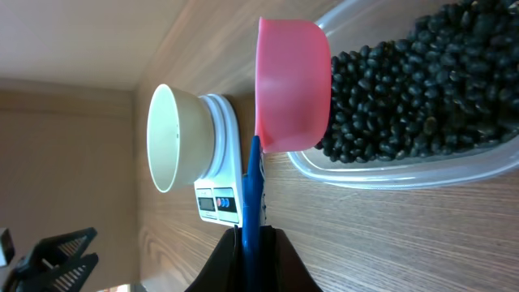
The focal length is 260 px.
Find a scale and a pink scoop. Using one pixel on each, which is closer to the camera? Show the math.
Scale: at (219, 191), depth: about 42.6 cm
Pink scoop: at (293, 51), depth: about 12.5 cm
Comparison: 12.5 < 42.6
Closer to the camera: pink scoop
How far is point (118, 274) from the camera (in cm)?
102.4
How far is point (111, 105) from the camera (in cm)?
107.1
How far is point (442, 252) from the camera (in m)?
0.192
